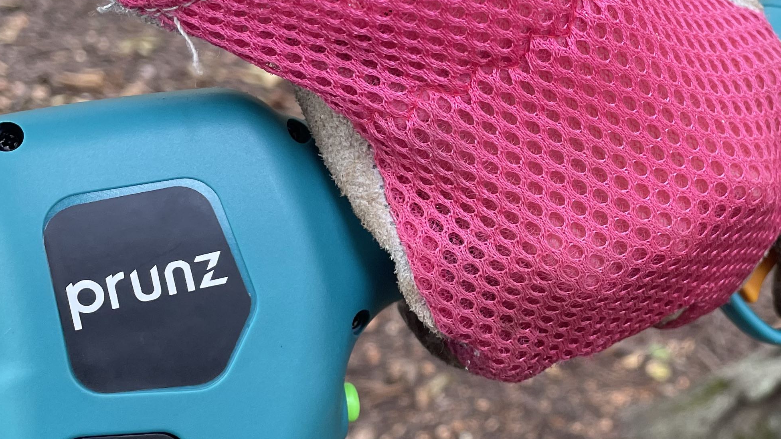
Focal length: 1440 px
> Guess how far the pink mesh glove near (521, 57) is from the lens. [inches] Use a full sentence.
From the lens, the pink mesh glove near (521, 57) is about 12.0 in away.
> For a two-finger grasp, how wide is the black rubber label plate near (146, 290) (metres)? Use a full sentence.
Edge to edge, the black rubber label plate near (146, 290) spans 0.044 m.
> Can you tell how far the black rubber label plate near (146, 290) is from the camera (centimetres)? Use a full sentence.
Looking through the camera, the black rubber label plate near (146, 290) is about 30.7 cm away.
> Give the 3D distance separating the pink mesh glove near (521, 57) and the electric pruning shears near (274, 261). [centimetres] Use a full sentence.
The electric pruning shears near (274, 261) lies at a distance from the pink mesh glove near (521, 57) of about 7.1 cm.
